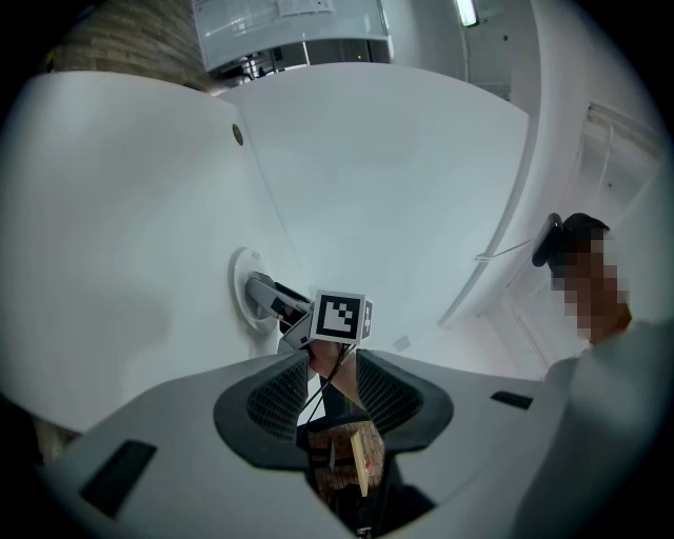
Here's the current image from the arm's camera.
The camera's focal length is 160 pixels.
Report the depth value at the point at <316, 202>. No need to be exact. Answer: About 57 centimeters.
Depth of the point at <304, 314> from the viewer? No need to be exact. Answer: About 22 centimeters.
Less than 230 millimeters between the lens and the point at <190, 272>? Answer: Yes.
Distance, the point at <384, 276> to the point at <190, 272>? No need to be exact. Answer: About 95 centimeters.
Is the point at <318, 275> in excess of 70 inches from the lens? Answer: No.
